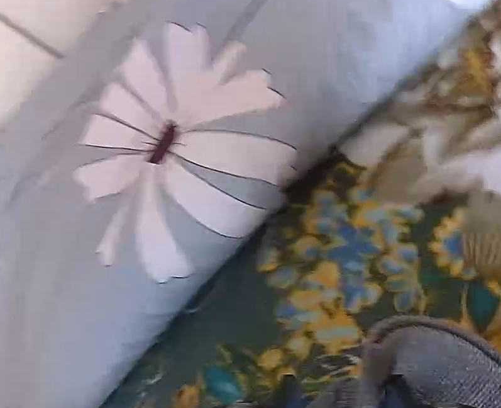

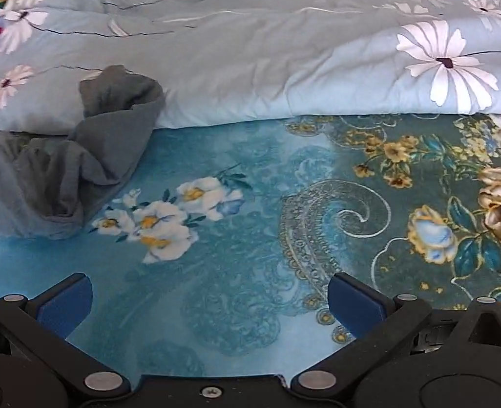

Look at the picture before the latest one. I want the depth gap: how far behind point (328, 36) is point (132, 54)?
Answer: I'd say 11.1 cm.
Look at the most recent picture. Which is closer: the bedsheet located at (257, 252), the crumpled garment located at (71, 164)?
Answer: Pretty sure it's the bedsheet.
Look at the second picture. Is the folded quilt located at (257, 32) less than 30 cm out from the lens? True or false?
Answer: False
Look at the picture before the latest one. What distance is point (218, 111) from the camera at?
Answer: Around 29.3 cm.
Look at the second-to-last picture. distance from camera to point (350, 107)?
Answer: I'd estimate 27.5 cm.
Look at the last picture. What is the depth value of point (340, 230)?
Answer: It's 45.7 cm away.
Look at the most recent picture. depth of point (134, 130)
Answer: Close to 58.9 cm.
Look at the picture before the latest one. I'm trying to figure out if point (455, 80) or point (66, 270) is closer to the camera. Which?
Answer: Point (455, 80), I think.
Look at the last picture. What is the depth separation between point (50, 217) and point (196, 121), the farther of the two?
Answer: I'd say 14.5 cm.
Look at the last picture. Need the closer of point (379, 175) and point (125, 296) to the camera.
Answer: That's point (125, 296).
